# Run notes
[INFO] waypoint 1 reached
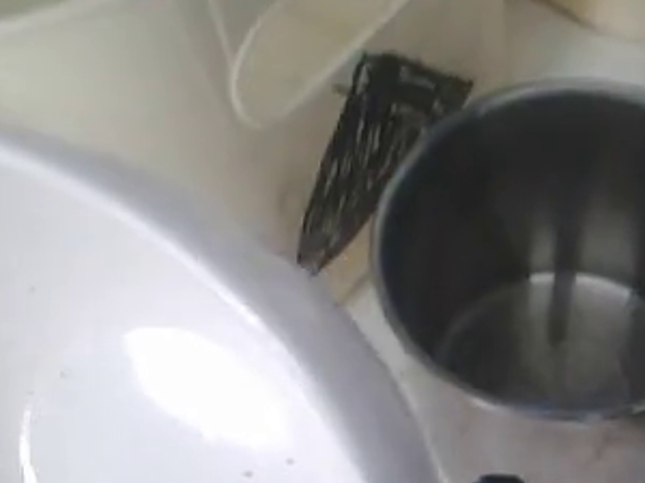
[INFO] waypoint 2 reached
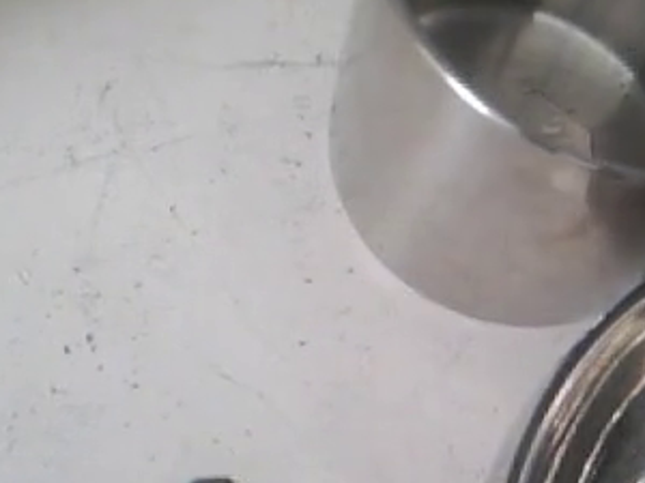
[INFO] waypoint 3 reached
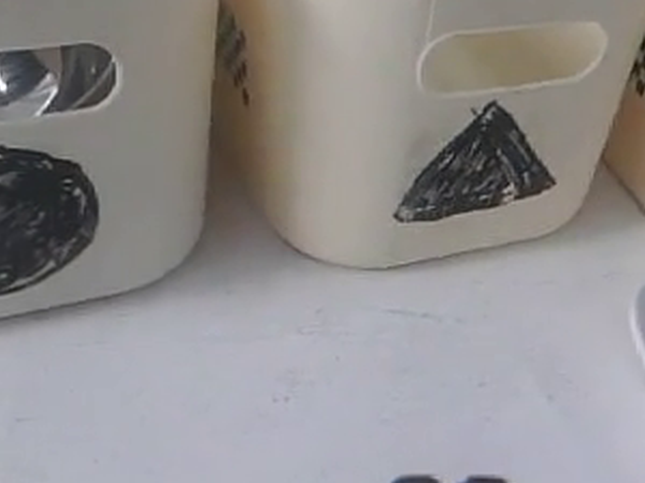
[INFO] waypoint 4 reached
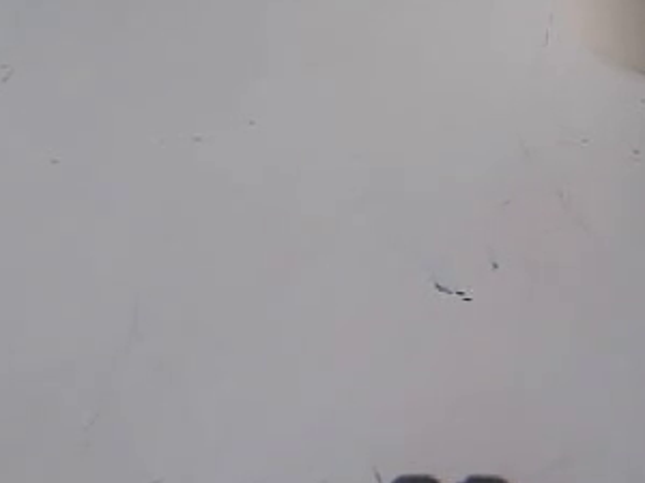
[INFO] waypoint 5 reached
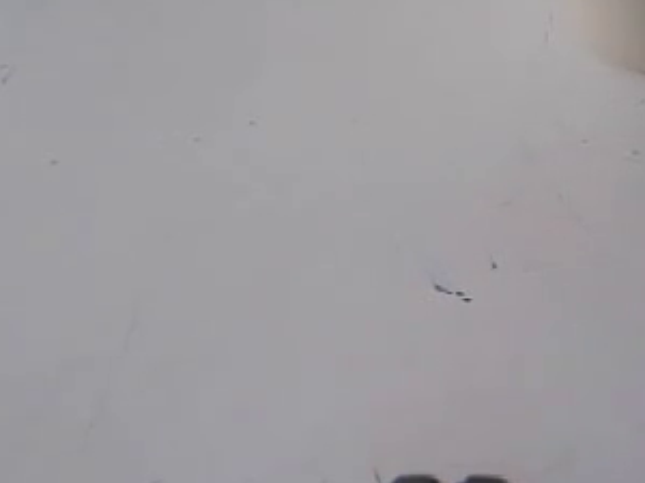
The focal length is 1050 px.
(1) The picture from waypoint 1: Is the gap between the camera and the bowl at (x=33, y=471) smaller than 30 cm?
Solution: Yes.
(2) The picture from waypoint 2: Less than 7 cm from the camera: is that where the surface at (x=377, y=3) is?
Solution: No.
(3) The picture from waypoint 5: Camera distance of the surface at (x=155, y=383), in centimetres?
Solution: Approximately 31.7 cm.
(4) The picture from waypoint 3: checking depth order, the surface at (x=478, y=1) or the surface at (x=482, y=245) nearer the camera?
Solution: The surface at (x=478, y=1) is in front.
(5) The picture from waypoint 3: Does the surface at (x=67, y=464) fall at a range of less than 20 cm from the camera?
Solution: No.
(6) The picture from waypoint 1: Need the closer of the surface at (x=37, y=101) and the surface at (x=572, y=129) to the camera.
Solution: The surface at (x=37, y=101), by the look of it.
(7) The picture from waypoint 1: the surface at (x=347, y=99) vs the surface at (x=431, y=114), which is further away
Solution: Farther: the surface at (x=431, y=114)
